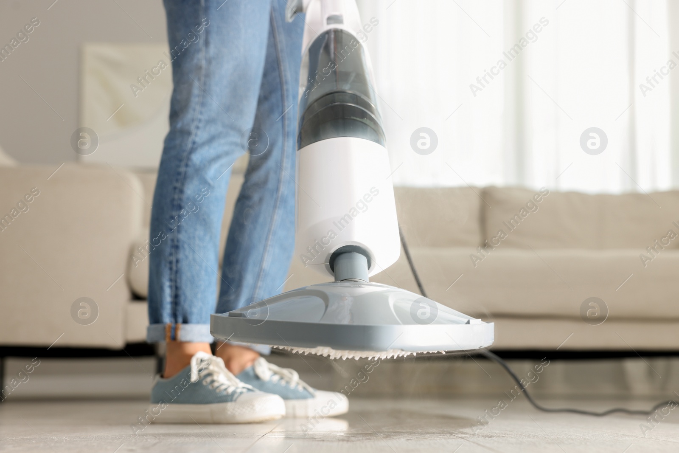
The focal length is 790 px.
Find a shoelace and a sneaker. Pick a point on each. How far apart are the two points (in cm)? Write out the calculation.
Shoelace: at (215, 374), depth ≈ 129.9 cm
Sneaker: at (210, 397), depth ≈ 127.5 cm
Offset across the image ≈ 3.2 cm
Depth offset = 129.9 - 127.5 = 2.4 cm
Straight-line distance = √(offset across the image² + depth offset²) = √(3.2² + 2.4²) = 4.0 cm
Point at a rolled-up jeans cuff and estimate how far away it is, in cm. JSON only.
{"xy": [179, 333], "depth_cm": 129.8}
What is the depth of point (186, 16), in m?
1.341
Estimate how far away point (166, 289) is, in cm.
130.6
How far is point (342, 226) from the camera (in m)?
1.067
